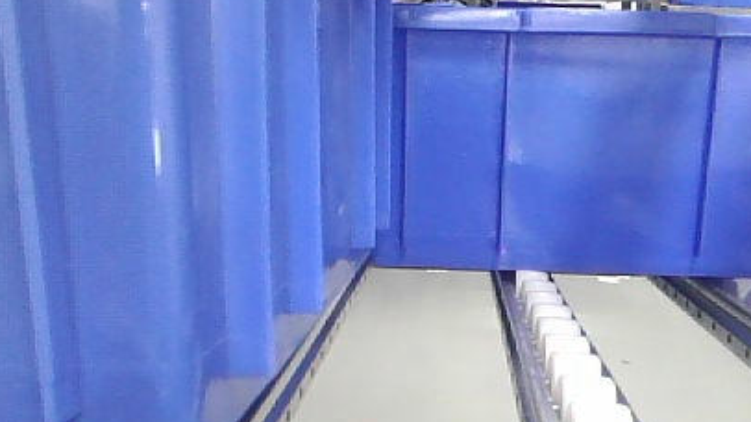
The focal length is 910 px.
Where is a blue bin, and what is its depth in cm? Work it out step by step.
Position in the image: (594, 143)
Opposite edges: (626, 272), (635, 13)
Apparent size = √((635 - 626)² + (272 - 13)²) = 259 px
True size ≈ 17.5 cm
Distance from the camera = focal length × true size / apparent size = 910 × 17.5 / 259 = 61.5 cm
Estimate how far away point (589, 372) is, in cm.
41.5
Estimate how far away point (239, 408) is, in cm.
26.4
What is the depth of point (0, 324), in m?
0.199
